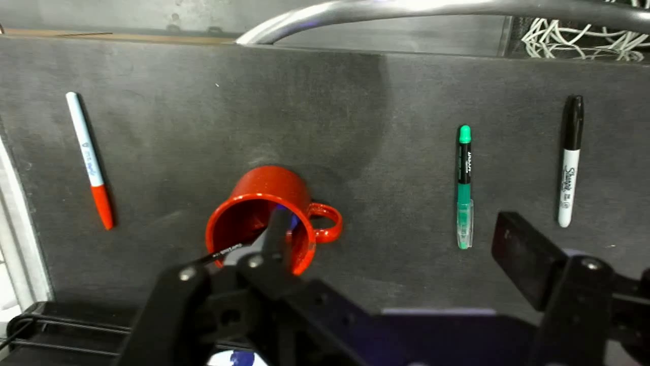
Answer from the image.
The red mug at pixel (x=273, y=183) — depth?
Approximately 32.3cm.
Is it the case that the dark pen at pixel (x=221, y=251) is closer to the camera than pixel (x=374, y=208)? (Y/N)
Y
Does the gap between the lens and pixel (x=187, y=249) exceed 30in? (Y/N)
N
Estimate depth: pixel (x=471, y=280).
Estimated at 41.9cm.
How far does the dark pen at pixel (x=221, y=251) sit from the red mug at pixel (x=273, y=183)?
Somewhere around 7.3cm.
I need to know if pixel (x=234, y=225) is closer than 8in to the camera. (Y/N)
N
